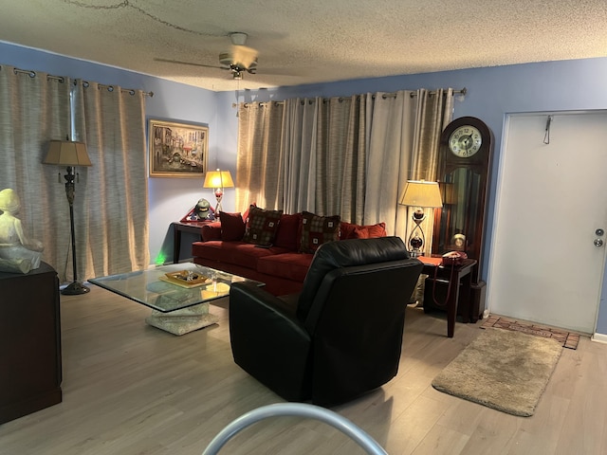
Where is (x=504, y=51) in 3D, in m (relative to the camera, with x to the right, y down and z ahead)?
(1.63, -1.43, 3.62)

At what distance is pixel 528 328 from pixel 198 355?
2914mm

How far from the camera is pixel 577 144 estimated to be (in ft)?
12.7

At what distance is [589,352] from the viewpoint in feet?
11.6

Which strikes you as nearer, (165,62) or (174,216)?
(165,62)

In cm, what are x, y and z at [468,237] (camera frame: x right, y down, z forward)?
(156, 9, 425)

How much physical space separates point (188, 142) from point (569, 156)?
4299 mm

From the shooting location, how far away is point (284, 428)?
2338 mm

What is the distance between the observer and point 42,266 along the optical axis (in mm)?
2477

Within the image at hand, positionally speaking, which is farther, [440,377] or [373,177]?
[373,177]

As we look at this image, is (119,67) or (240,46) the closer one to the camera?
(240,46)

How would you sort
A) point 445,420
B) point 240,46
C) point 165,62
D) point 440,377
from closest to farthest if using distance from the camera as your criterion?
point 445,420 → point 440,377 → point 240,46 → point 165,62

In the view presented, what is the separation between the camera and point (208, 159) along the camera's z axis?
6156 millimetres

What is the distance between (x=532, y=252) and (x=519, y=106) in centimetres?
135

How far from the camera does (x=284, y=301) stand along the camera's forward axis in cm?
272

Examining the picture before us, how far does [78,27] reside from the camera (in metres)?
3.45

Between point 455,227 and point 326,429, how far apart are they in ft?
8.56

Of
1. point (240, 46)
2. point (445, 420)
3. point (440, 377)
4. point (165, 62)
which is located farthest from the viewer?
point (165, 62)

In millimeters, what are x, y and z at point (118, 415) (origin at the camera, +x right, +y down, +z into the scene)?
(-996, 1011, 2400)

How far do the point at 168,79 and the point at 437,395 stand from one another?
464 cm

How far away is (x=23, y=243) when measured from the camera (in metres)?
2.46

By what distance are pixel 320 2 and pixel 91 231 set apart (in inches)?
138

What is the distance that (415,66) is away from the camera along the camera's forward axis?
4250mm
